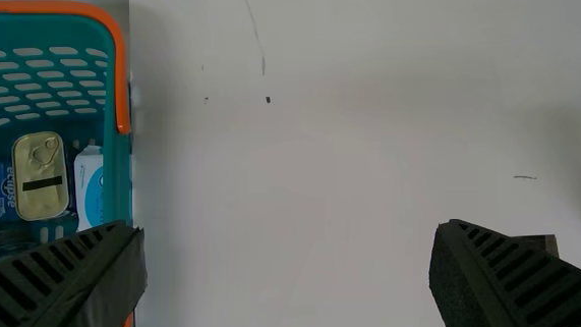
Operator: How far would I have to move to get from the basket at (56, 50) to the gold-lidded tin at (38, 152) in a straight line (centimeters)? Number only.
Robot: 13.1
Operator: i wonder if the gold-lidded tin is wider than 2.9 cm
Yes or no?
Robot: yes
Operator: Work out how far the gold-lidded tin is from the camera's viewpoint. (in centimeters) Number only.
Robot: 44.6
